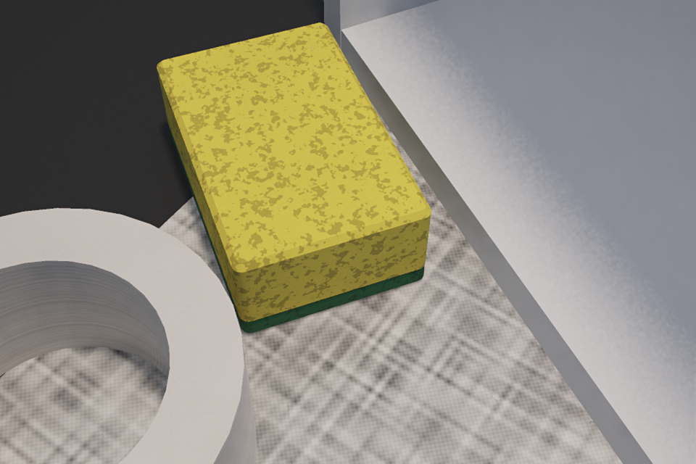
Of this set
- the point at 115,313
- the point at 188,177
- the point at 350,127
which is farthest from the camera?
the point at 188,177

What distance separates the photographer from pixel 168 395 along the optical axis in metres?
0.245

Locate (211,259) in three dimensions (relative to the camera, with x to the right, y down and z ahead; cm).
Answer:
(-4.9, 1.0, 33.2)

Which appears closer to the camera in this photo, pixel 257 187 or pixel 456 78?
pixel 257 187

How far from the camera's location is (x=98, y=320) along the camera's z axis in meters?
0.295

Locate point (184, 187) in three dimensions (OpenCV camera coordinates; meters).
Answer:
(-0.062, -0.017, 0.353)

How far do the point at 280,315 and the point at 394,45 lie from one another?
132 millimetres

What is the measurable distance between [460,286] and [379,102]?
0.294ft

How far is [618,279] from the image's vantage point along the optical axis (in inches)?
12.11

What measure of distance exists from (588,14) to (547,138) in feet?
0.254

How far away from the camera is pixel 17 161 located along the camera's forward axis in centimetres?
36.1

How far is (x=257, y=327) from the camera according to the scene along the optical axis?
0.310m

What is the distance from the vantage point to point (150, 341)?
290 millimetres

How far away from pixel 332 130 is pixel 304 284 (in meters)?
0.056

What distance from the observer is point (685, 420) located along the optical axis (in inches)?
10.86

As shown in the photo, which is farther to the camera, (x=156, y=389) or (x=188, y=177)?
(x=188, y=177)

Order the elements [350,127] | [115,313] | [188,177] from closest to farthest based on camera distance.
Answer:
[115,313] < [350,127] < [188,177]

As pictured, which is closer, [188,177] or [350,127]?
[350,127]

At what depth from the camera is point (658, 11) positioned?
394mm

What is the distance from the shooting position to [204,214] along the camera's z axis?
323mm

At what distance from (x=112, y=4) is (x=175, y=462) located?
25.5 cm

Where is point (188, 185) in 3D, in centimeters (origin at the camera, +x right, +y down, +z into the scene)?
(-6.1, -1.8, 35.4)

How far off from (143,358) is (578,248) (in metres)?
0.150
